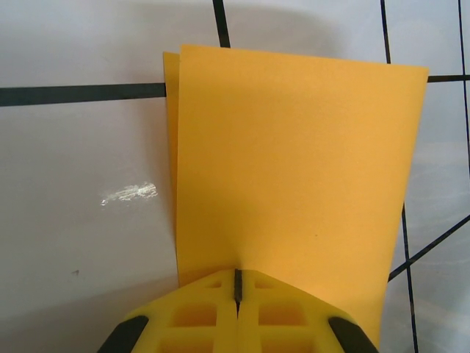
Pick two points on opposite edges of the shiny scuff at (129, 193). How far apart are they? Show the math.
True span ≈ 1.4 cm
Edges: (102, 199), (156, 188)
Span in pixels = √((156 − 102)² + (199 − 188)²) = 55 px
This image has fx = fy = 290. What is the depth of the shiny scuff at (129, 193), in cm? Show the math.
Depth = focal length × true span ÷ span in pixels = 290 × 1.4 ÷ 55 = 7.4 cm
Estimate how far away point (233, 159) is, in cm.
8.7
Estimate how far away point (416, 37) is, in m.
0.16
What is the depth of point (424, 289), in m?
0.17
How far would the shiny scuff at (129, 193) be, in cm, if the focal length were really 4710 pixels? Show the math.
Depth = focal length × true span ÷ span in pixels = 4710 × 1.4 ÷ 55 = 119.9 cm
